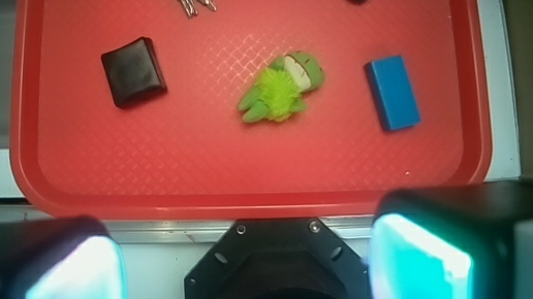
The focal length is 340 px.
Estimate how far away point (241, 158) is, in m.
0.29
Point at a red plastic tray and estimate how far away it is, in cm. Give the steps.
Pixel: (247, 166)
Opposite edges: (14, 52), (480, 46)
Apparent span = sqrt((480 - 14)**2 + (52 - 46)**2) = 466 px
True span ~ 40.2 cm
Distance from the camera = focal length * true span / apparent span = 340 * 40.2 / 466 = 29.3 cm
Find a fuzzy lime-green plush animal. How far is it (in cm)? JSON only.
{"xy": [282, 88], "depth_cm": 26.1}
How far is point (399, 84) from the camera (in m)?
0.28
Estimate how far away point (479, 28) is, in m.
0.29
